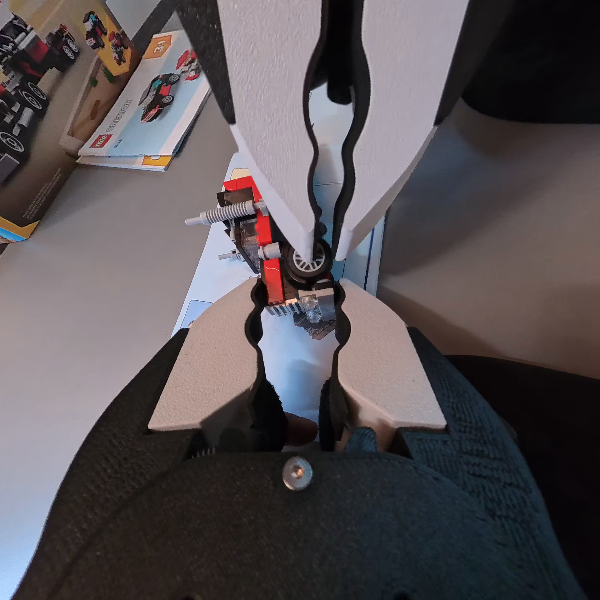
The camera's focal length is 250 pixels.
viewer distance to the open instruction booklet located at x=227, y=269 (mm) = 177
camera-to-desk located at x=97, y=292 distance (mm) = 200
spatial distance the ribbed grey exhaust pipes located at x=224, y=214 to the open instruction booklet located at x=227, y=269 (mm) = 52
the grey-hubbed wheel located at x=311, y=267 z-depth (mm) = 116
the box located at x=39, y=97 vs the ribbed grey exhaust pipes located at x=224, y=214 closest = ribbed grey exhaust pipes
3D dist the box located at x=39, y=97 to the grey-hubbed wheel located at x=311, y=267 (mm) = 324
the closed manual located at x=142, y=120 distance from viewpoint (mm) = 265
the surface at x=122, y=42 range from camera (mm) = 290
